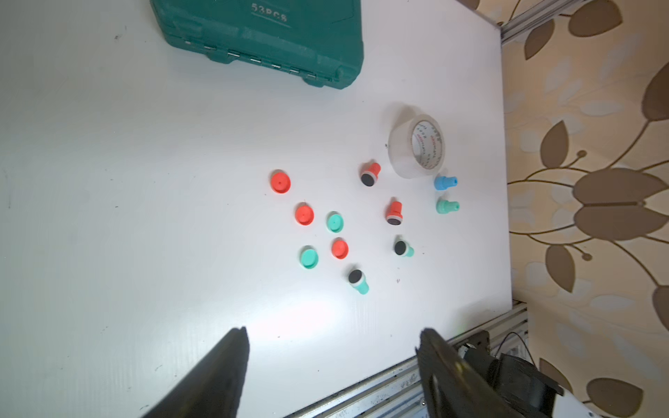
Question: With pixel x increasing to the right, is the image centre's x minus the blue stamp at (445, 183)'s x-coordinate negative or positive?
(A) negative
(B) positive
Answer: (A)

Question: Which side should I shove the blue stamp at (445, 183) from, right or left, so it slides out of the frame across the more distant side edge?
(A) right
(B) left
Answer: (A)

